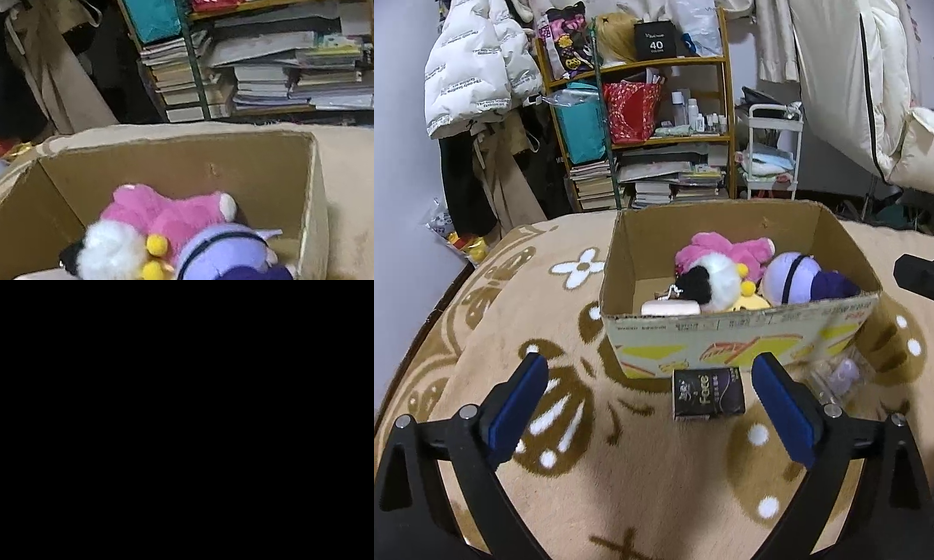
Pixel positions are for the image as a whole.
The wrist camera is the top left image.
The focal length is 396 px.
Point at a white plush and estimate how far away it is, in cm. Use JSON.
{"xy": [113, 257], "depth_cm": 26.4}
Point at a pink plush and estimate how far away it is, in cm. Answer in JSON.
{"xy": [171, 209], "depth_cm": 29.7}
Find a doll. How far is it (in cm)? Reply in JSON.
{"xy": [228, 273], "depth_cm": 21.5}
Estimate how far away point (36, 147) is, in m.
0.69
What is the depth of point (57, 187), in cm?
34.7
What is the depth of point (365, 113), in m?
1.04
